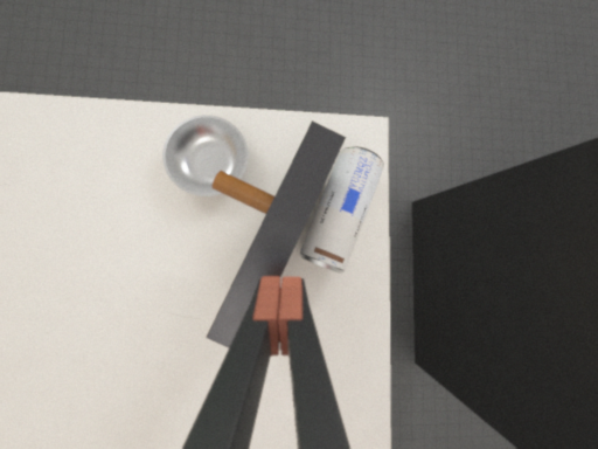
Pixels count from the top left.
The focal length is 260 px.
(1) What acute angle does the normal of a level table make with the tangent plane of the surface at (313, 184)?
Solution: 90 deg
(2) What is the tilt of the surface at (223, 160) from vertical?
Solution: 90 deg
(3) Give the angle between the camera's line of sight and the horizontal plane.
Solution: 83 deg
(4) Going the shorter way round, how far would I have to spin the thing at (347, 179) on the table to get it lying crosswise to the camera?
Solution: 68 deg
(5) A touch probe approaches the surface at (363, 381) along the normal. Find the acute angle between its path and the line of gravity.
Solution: 0 deg
